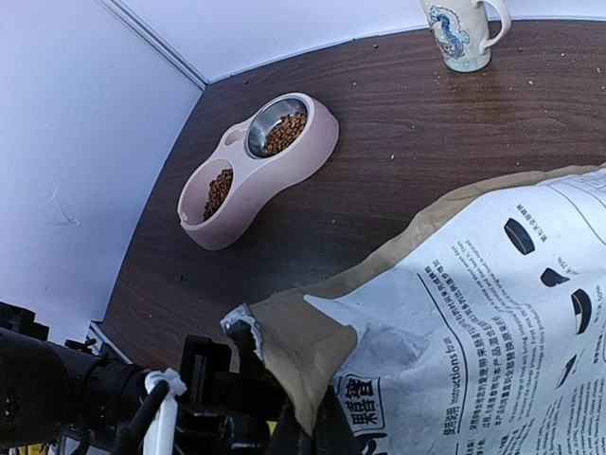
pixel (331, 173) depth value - 44.1 cm.
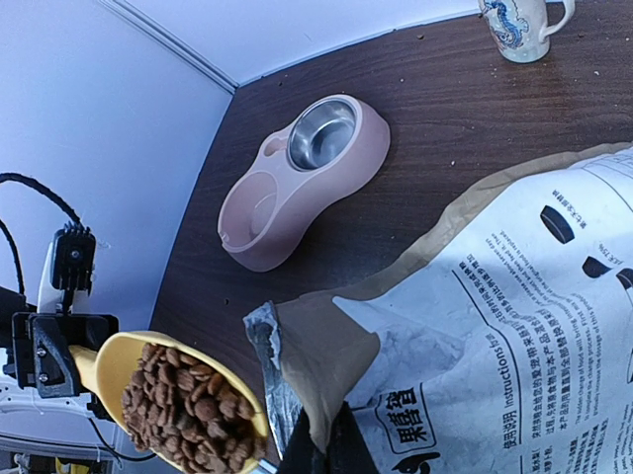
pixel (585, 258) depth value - 11.0 cm.
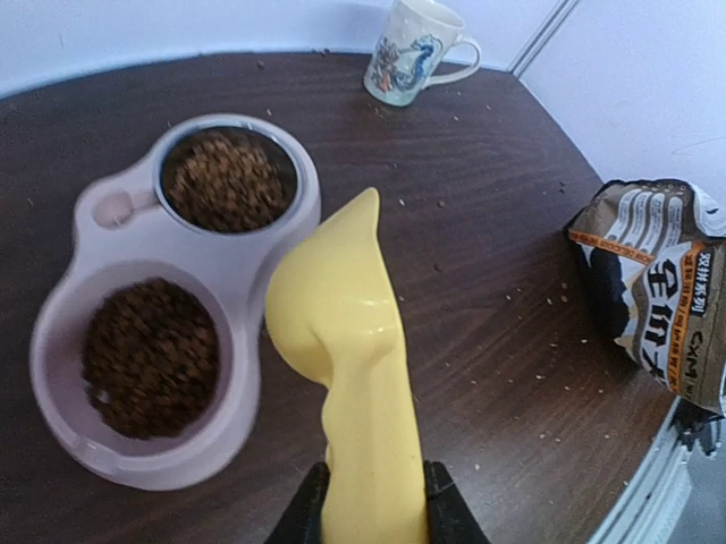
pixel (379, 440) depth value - 8.0 cm.
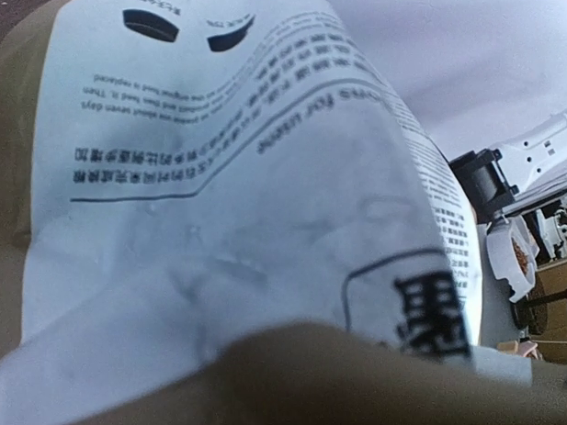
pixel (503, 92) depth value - 42.5 cm.
